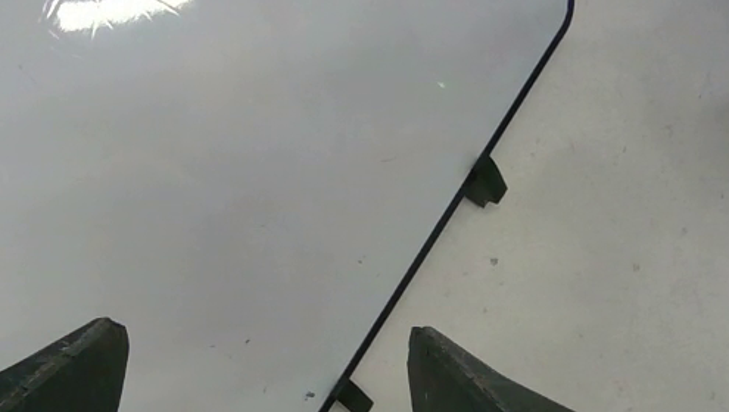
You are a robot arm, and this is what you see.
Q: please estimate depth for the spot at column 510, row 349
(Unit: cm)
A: ~39.3cm
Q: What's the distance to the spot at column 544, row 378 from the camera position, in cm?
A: ~39.3cm
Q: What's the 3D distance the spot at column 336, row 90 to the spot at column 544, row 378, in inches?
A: ~8.5in
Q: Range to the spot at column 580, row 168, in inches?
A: ~17.1in
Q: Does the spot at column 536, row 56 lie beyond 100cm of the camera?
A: no
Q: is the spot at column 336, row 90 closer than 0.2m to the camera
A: no
